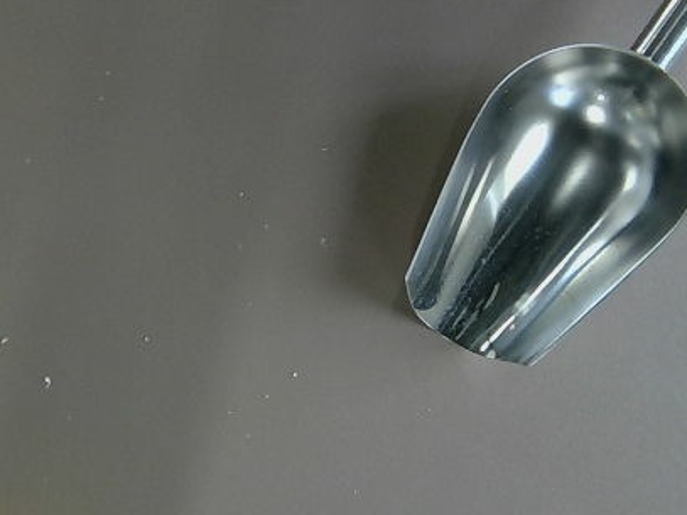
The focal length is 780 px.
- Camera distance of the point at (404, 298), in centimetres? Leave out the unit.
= 36
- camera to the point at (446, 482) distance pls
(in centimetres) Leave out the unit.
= 37
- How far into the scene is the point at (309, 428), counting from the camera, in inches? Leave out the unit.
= 14
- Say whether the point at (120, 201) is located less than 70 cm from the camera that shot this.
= yes
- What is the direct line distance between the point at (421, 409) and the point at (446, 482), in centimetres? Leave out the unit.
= 4
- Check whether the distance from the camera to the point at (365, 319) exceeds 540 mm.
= no
